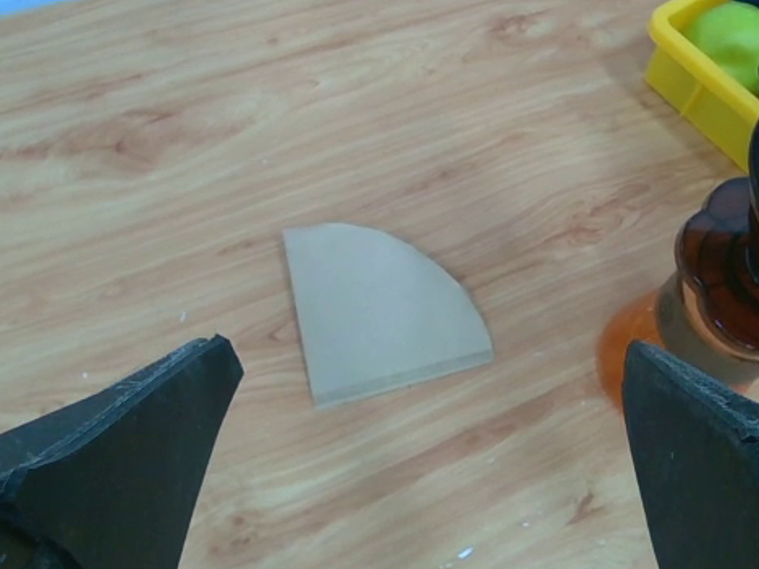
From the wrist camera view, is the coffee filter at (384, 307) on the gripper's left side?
Yes
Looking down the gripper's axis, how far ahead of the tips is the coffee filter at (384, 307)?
Approx. 17.6 centimetres.
